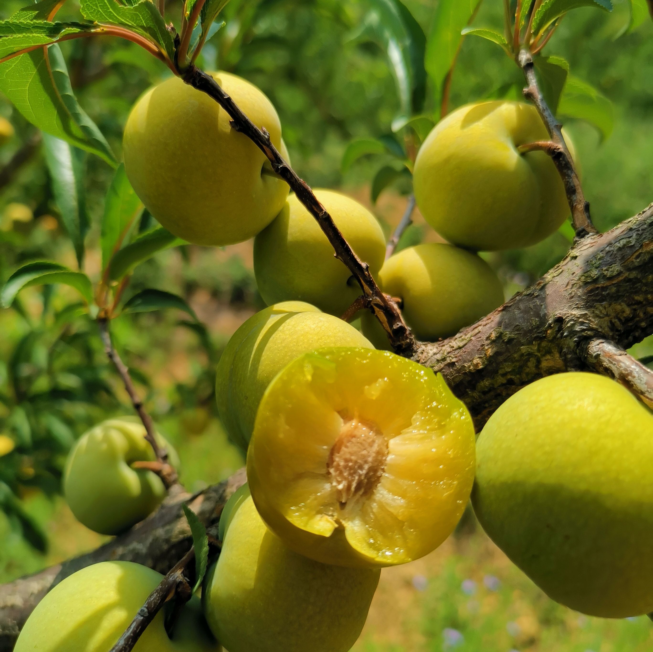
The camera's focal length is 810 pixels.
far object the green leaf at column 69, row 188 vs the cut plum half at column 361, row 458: The green leaf
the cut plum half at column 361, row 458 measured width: 1.9 inches
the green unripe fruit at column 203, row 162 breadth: 1.9 inches
